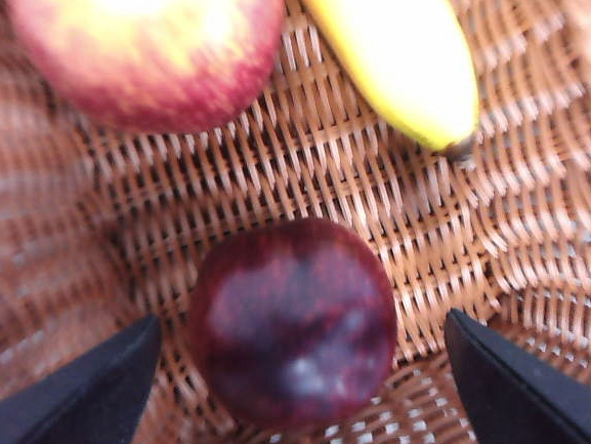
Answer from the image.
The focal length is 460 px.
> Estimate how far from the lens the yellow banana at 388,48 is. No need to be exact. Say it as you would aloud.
Fourteen centimetres.
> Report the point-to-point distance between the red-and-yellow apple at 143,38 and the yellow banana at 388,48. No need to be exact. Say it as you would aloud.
Seven centimetres.
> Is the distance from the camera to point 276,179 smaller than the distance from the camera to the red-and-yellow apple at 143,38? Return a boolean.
False
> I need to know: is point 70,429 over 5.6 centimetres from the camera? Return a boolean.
True
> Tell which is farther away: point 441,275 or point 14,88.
Point 441,275.
